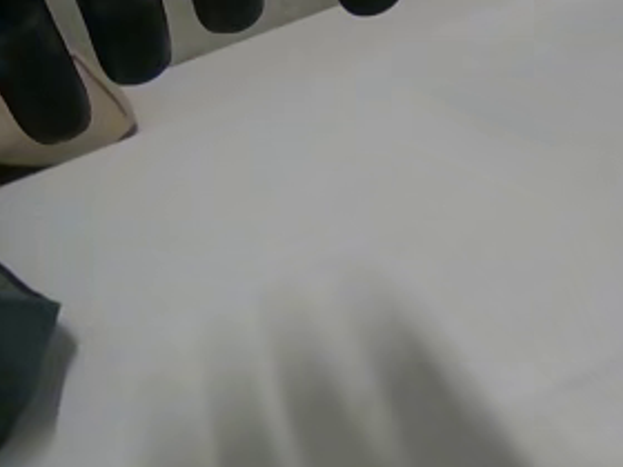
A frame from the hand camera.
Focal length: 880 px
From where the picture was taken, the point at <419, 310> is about 27.2 centimeters away.
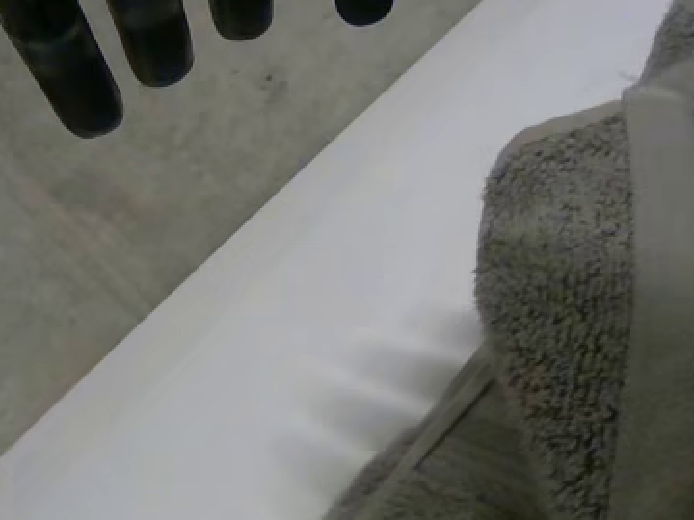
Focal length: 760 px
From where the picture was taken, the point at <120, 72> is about 61.6 centimeters away.
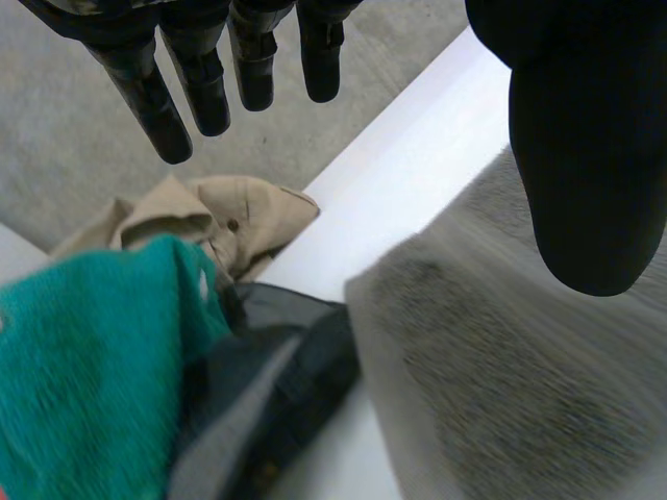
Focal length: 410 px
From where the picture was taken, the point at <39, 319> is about 20.4 centimeters away.
